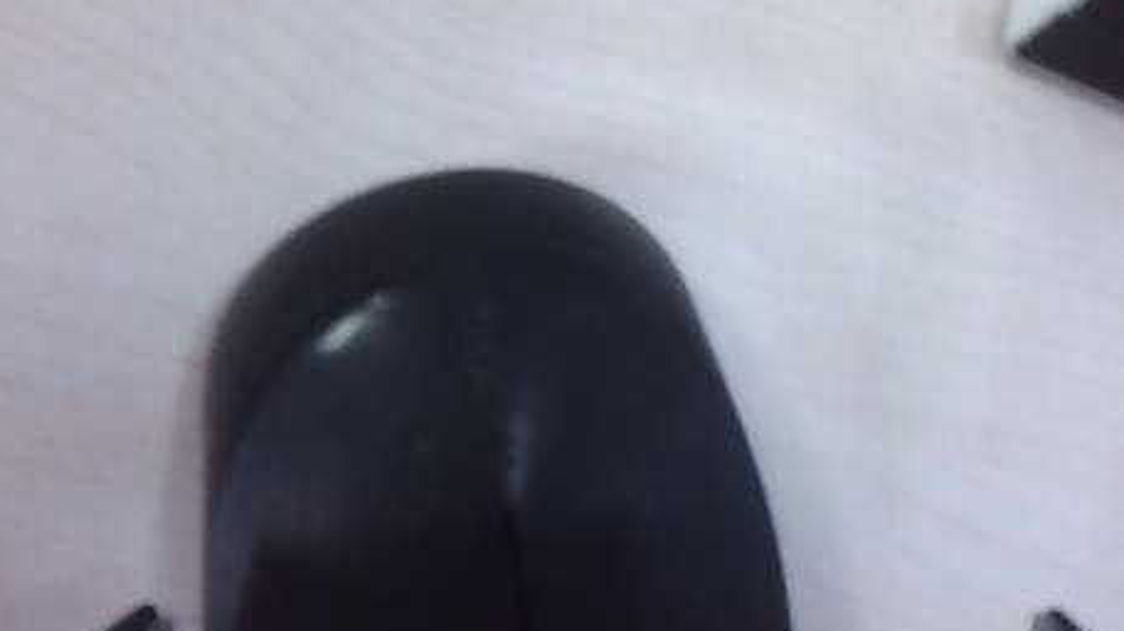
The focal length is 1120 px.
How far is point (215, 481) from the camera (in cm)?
11.8
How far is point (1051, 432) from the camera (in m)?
0.166
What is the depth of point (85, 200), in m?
0.137
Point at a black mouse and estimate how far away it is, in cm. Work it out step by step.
Location: (496, 550)
Endpoints: (210, 469), (755, 469)
Apparent span = 755 - 210 = 545 px
Actual span ≈ 5.9 cm
Distance = focal length * actual span / apparent span = 1120 * 5.9 / 545 = 12.1 cm
